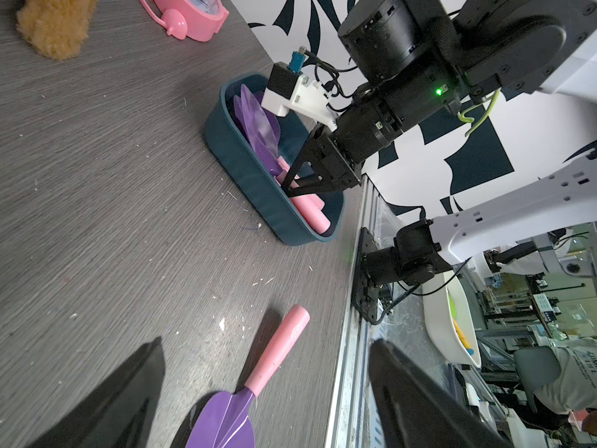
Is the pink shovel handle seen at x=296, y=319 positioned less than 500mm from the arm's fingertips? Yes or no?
Yes.
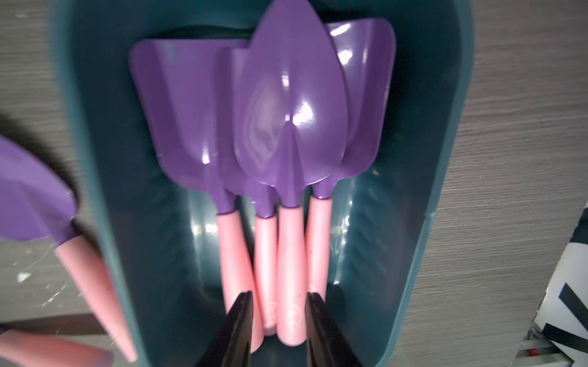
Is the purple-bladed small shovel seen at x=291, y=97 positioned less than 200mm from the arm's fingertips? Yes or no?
Yes.
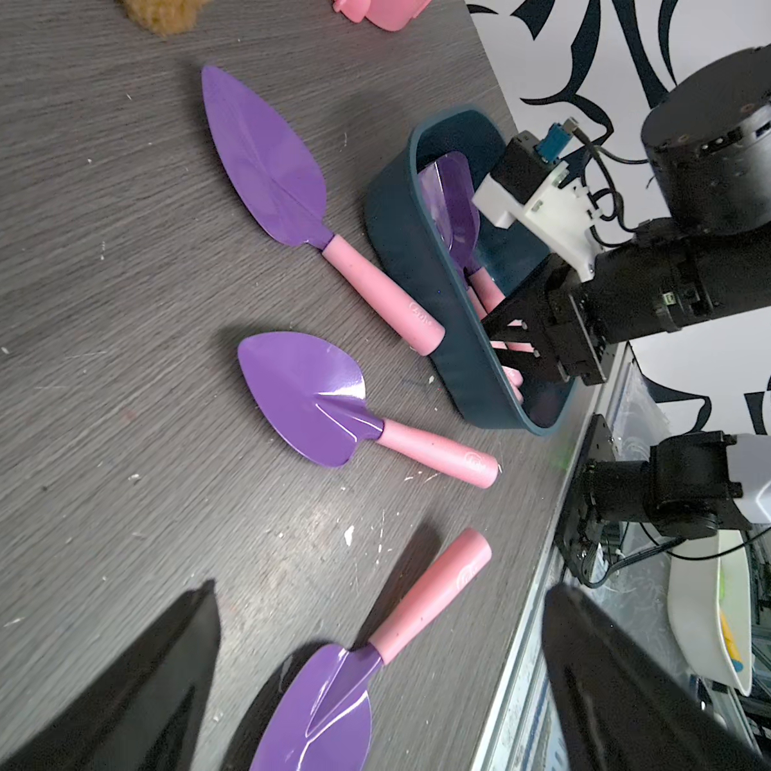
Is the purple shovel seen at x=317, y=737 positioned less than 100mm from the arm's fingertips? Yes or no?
No.
